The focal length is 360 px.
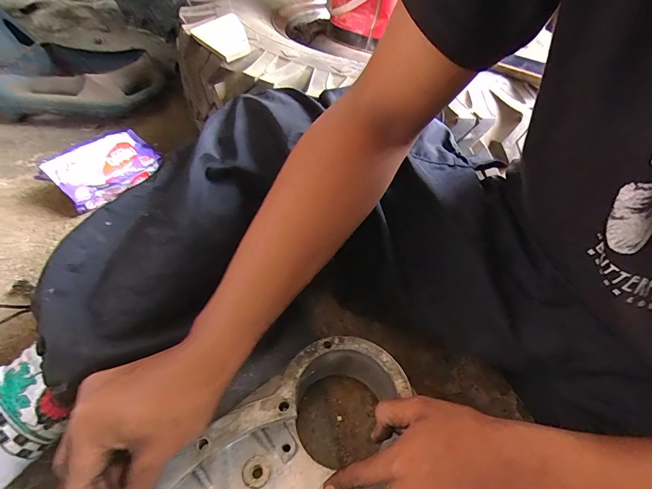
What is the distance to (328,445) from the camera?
1.203ft

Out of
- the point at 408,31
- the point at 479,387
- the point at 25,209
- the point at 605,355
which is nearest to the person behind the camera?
the point at 408,31

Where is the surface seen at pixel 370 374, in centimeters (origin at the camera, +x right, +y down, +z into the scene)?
(4.7, 13.7, 37.5)

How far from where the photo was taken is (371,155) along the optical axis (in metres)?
0.287

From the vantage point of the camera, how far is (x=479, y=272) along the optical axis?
0.356m

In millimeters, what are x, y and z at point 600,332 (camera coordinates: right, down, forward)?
(240, 77, 313)

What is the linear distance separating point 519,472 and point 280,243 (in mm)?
240

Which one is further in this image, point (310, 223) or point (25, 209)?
point (25, 209)

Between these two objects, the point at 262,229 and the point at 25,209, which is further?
the point at 25,209

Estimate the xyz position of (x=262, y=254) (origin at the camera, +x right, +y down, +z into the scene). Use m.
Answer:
(-0.050, 0.008, 0.281)

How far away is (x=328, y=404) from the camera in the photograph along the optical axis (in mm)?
396

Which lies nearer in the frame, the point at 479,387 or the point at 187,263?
the point at 187,263

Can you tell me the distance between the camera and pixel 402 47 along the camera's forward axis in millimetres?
275

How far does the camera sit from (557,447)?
0.253 metres

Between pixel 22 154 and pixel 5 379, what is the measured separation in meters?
0.516

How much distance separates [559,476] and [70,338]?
1.252ft

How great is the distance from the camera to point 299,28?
0.752m

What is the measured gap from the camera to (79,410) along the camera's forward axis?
0.784 feet

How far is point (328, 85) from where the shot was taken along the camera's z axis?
1.587 ft

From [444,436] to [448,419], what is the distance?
14 millimetres

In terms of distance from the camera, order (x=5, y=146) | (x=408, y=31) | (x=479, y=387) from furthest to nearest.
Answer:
(x=5, y=146), (x=479, y=387), (x=408, y=31)

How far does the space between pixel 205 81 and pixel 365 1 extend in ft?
0.984

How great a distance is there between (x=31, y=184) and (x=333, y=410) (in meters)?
0.600
